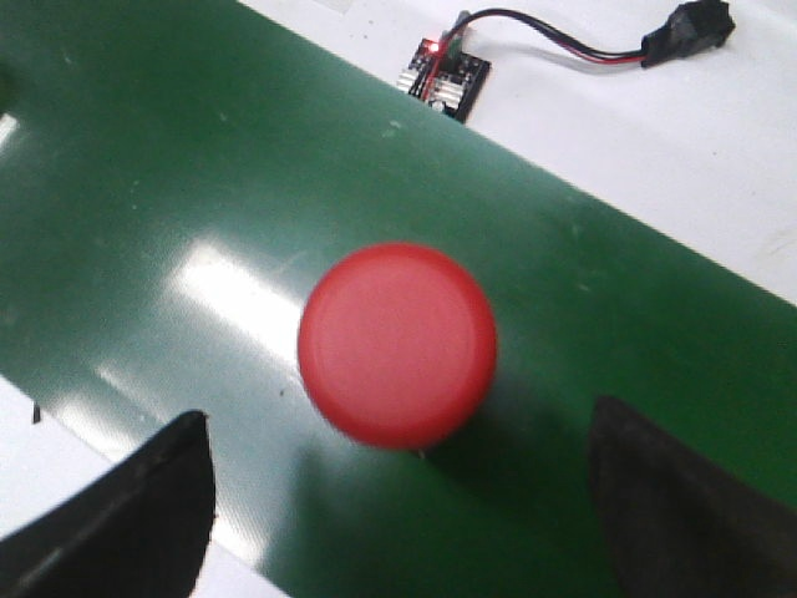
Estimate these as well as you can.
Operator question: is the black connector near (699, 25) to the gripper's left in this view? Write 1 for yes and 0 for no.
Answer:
0
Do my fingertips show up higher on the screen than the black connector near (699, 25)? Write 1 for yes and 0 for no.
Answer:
0
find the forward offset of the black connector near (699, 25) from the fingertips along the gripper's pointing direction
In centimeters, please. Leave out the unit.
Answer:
20.3
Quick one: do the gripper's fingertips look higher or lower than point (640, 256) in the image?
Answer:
lower
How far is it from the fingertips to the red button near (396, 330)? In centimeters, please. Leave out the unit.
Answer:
2.4
